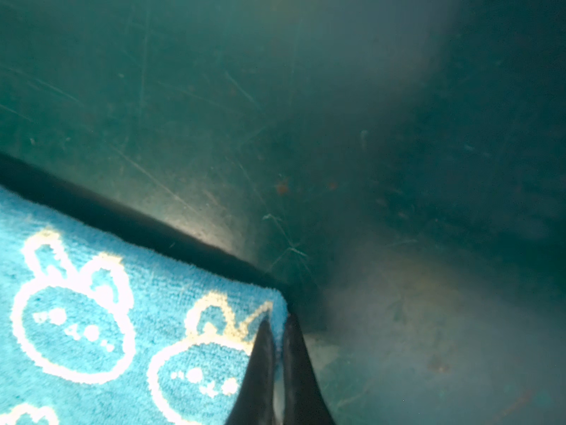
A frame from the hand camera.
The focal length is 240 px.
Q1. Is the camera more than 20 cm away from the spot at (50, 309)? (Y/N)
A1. N

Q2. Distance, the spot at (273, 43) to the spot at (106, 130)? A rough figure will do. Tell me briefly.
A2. The distance separating the spot at (273, 43) and the spot at (106, 130) is roughly 6 cm.

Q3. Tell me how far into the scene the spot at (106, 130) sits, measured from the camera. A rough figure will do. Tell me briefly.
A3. The camera is separated from the spot at (106, 130) by 8 cm.

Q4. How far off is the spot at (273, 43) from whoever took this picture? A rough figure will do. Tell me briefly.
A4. Relative to the camera, the spot at (273, 43) sits at a depth of 7 cm.

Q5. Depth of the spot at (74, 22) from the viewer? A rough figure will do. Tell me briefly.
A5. In camera coordinates, the spot at (74, 22) has a depth of 7 cm.

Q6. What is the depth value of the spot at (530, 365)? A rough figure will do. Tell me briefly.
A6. In this image, the depth of the spot at (530, 365) is roughly 10 cm.

